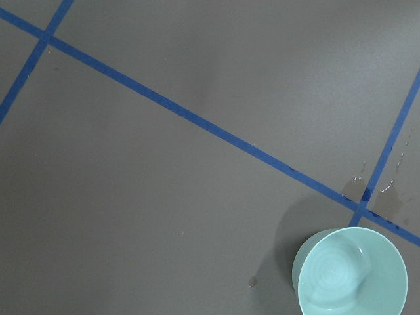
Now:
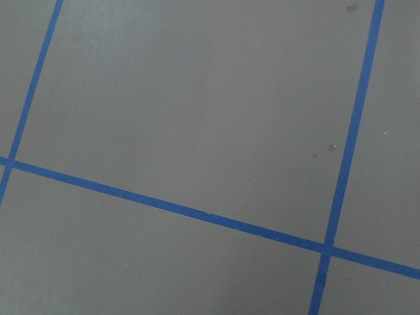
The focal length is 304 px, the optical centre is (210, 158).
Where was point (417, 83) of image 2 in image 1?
out of view
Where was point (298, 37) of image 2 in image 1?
out of view
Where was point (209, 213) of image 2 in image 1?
out of view
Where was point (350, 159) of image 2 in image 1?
out of view
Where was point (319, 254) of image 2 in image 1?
[38, 41]
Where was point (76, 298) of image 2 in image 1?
out of view
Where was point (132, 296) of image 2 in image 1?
out of view
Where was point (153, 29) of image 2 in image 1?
out of view
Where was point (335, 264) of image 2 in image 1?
[51, 53]
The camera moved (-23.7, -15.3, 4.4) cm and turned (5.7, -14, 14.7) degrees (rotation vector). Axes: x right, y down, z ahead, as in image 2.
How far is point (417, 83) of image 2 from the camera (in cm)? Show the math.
Match in image 1: out of view, so can't triangulate
Estimated depth ≈ 32.8 cm
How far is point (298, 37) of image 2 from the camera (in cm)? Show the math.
Match in image 1: out of view, so can't triangulate
Estimated depth ≈ 35.4 cm
